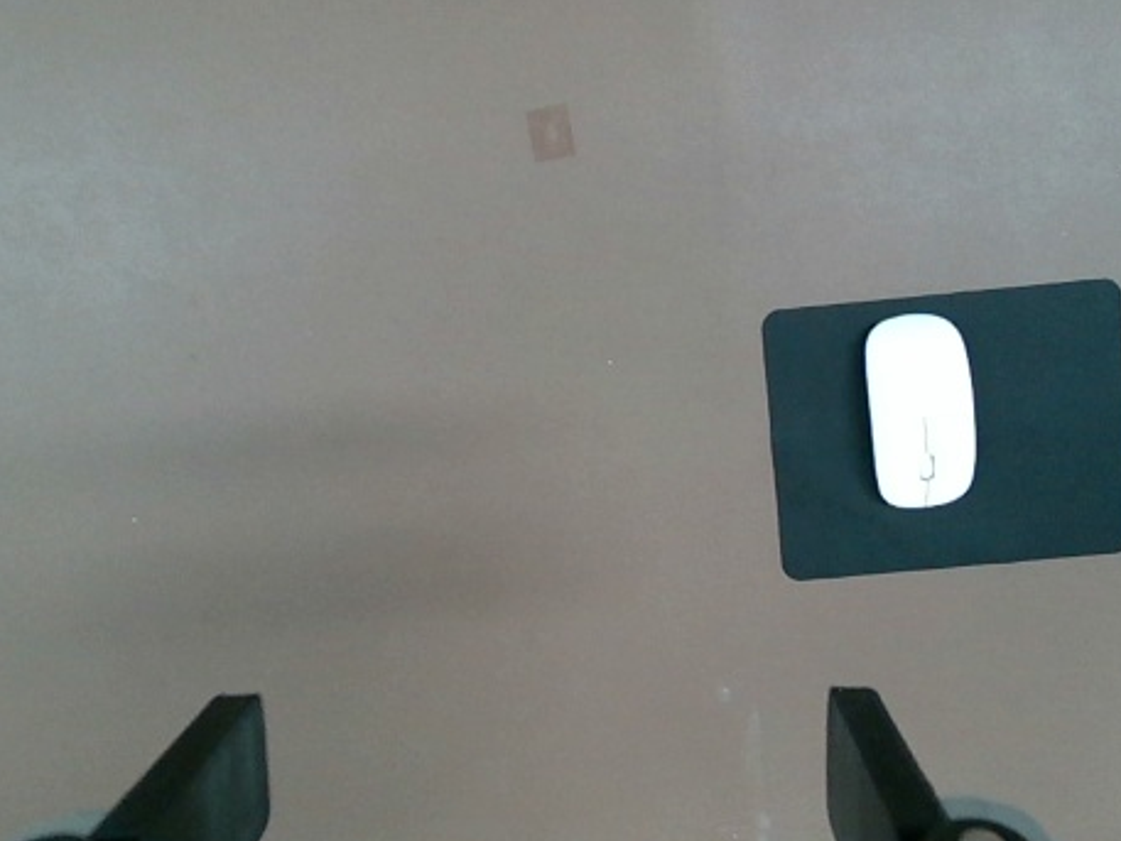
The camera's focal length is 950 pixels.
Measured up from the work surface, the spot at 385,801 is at 0 cm.
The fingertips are 40 cm off the work surface.
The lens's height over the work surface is 55 cm.
